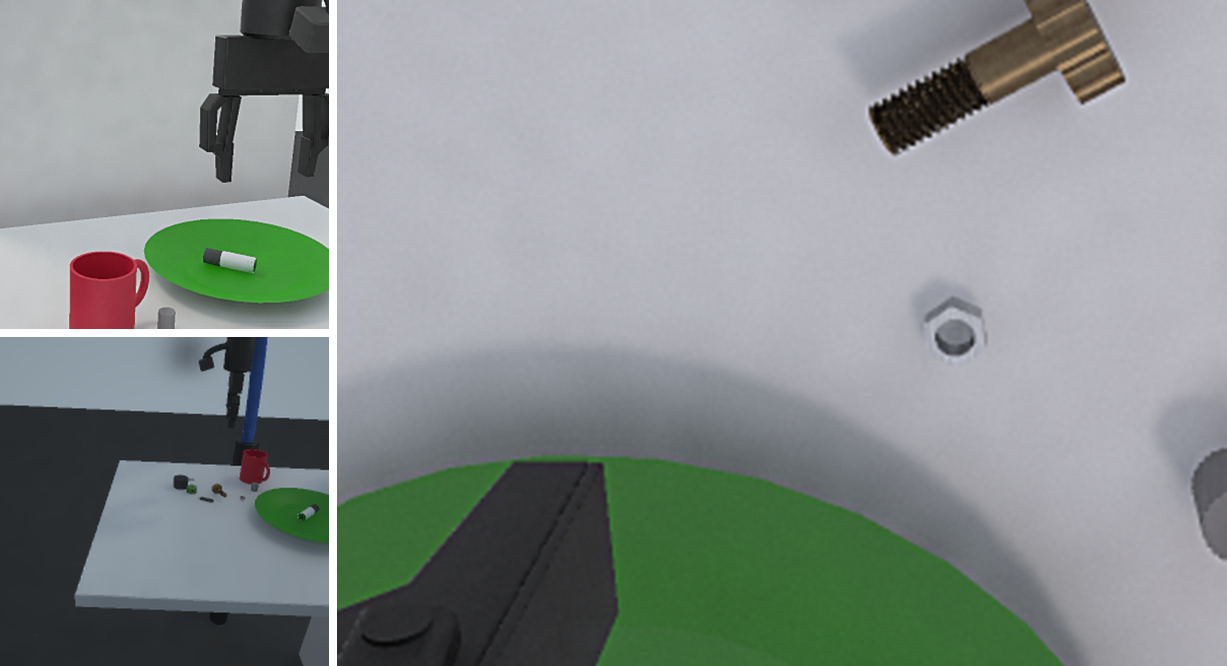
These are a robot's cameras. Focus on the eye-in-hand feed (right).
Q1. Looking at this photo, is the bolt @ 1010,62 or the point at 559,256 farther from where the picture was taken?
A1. point at 559,256

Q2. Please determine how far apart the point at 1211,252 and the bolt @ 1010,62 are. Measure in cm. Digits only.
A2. 7

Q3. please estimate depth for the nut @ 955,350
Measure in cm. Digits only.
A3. 34

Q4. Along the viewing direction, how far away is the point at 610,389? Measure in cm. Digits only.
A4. 36

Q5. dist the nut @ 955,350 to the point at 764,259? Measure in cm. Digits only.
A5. 5

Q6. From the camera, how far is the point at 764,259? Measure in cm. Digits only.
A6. 35

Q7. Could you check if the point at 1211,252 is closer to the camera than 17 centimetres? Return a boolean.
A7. False

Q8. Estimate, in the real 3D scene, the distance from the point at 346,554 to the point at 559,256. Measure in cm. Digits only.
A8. 8

